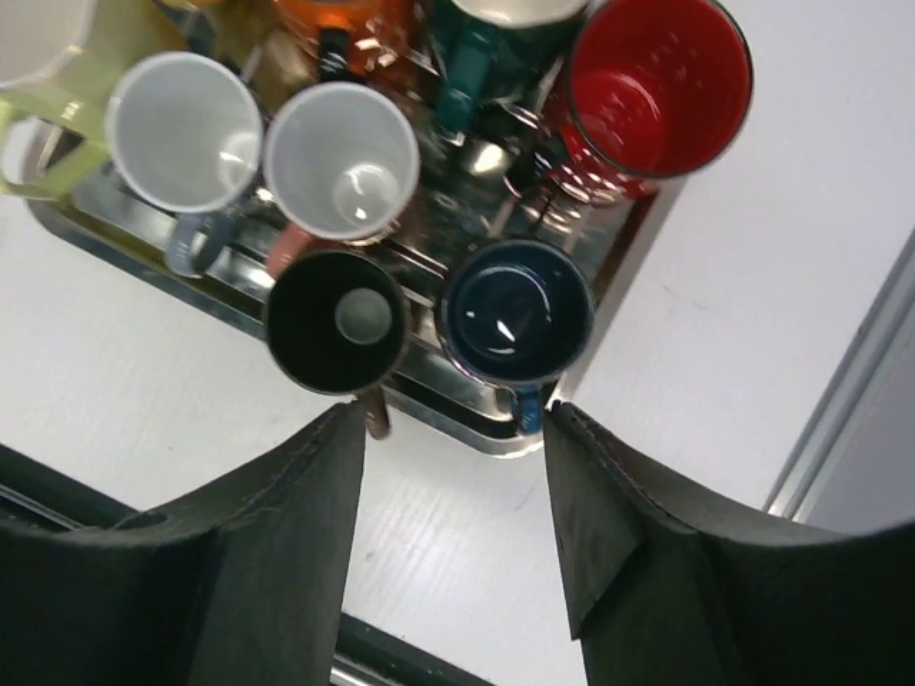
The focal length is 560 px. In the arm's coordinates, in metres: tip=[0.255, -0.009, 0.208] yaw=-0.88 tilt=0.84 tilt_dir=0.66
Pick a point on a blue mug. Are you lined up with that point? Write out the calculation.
Blue mug: pixel (516, 306)
Where the gripper would land if lowered vertically: (448, 365)
Error right in the picture ≈ 0.041 m
Error up in the picture ≈ 0.035 m
Picture right, in the arm's axes = (cos(yaw), sin(yaw)) = (cos(-0.88), sin(-0.88)) = (0.637, -0.771)
Picture up, in the arm's axes = (-sin(yaw), cos(yaw)) = (0.771, 0.637)
Move = error right × picture right + error up × picture up = 0.041 × (0.637, -0.771) + 0.035 × (0.771, 0.637) = (0.053, -0.009) m
Target = tip + move = (0.255, -0.009) + (0.053, -0.009) = (0.308, -0.018) m
Length of the move = √(0.053² + (-0.009)²) = 0.054 m
Lined up (within 0.02 m)? 0.054 ≥ 0.02, so no
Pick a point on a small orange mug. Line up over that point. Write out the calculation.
Small orange mug: pixel (358, 36)
Where the gripper would land if lowered vertically: (448, 365)
Error right in the picture ≈ -0.044 m
Error up in the picture ≈ 0.167 m
Picture right, in the arm's axes = (cos(yaw), sin(yaw)) = (cos(-0.88), sin(-0.88)) = (0.637, -0.771)
Picture up, in the arm's axes = (-sin(yaw), cos(yaw)) = (0.771, 0.637)
Move = error right × picture right + error up × picture up = -0.044 × (0.637, -0.771) + 0.167 × (0.771, 0.637) = (0.101, 0.140) m
Target = tip + move = (0.255, -0.009) + (0.101, 0.140) = (0.356, 0.131) m
Length of the move = √(0.101² + 0.140²) = 0.173 m
Lined up before moving (within 0.02 m)? 0.173 ≥ 0.02, so no
